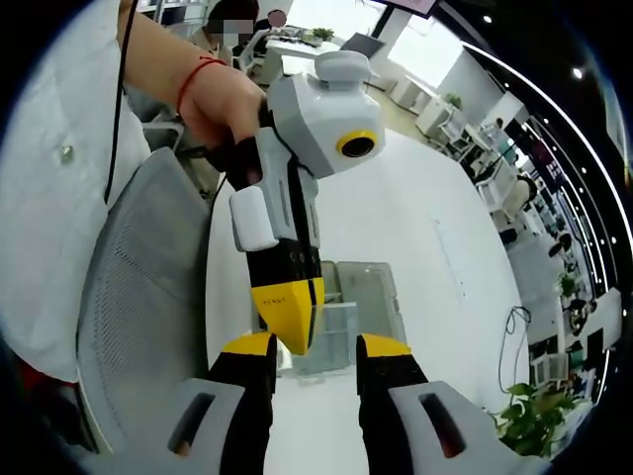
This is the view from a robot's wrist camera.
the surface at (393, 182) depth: 562 millimetres.
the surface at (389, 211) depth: 492 millimetres.
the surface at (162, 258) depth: 221 millimetres.
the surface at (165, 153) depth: 204 millimetres.
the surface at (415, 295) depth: 397 millimetres.
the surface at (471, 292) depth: 471 millimetres.
